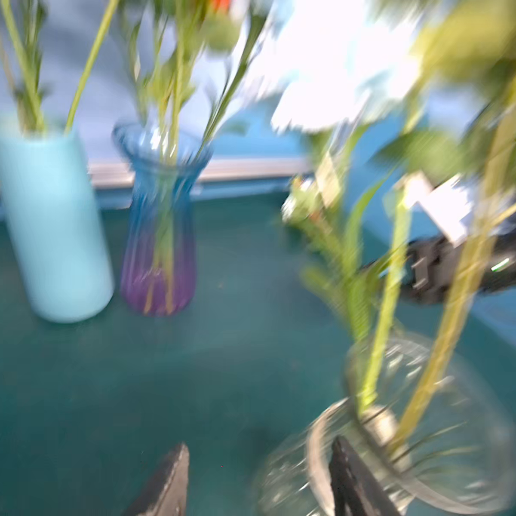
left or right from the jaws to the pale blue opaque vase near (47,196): left
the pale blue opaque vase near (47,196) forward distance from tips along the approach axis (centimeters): 20.6
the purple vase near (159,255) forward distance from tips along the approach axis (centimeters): 25.8
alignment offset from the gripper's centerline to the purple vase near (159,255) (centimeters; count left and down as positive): [12.0, 4.9]
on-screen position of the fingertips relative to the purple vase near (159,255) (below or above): below
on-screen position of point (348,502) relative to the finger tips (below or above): below
